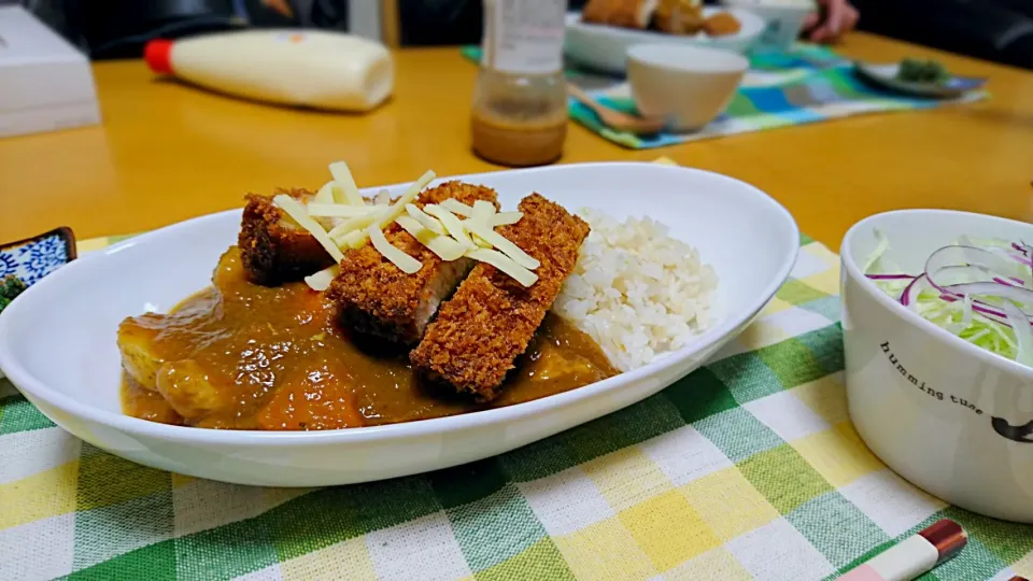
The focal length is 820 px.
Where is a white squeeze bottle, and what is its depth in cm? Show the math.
Location: (282, 67)
Edges: (144, 54), (394, 78)
Size in pixels = √((394 − 144)² + (78 − 54)²) = 251 px
Physical size ≈ 17.0 cm
Depth = focal length × physical size ÷ size in pixels = 820 × 17.0 ÷ 251 = 55.5 cm
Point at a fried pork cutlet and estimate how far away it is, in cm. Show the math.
Location: (500, 303)
Edges: (447, 381), (567, 213)
Size in pixels = √((567 − 447)² + (381 − 213)²) = 206 px
Physical size ≈ 6.5 cm
Depth = focal length × physical size ÷ size in pixels = 820 × 6.5 ÷ 206 = 25.9 cm
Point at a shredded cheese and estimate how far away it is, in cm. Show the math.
Location: (422, 224)
Edges: (273, 202), (540, 265)
Size in pixels = √((540 − 273)² + (265 − 202)²) = 274 px
Physical size ≈ 9.1 cm
Depth = focal length × physical size ÷ size in pixels = 820 × 9.1 ÷ 274 = 27.2 cm
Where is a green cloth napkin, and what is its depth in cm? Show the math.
Location: (759, 95)
Edges: (466, 56), (987, 95)
Size in pixels = √((987 − 466)² + (95 − 56)²) = 522 px
Physical size ≈ 41.6 cm
Depth = focal length × physical size ÷ size in pixels = 820 × 41.6 ÷ 522 = 65.3 cm
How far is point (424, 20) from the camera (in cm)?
84.4
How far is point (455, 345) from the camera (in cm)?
24.6
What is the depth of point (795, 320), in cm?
32.9
